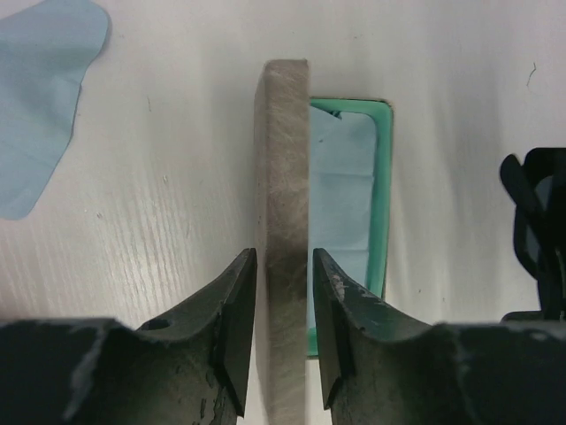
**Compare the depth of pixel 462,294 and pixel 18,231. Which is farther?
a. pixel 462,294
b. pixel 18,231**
a

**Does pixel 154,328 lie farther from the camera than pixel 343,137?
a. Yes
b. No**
b

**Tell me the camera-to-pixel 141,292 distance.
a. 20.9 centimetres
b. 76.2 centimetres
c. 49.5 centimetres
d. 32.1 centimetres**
a

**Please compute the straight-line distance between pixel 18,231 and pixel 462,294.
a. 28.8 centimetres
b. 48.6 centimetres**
a

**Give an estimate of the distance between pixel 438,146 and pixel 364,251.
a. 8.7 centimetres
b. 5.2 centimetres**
a

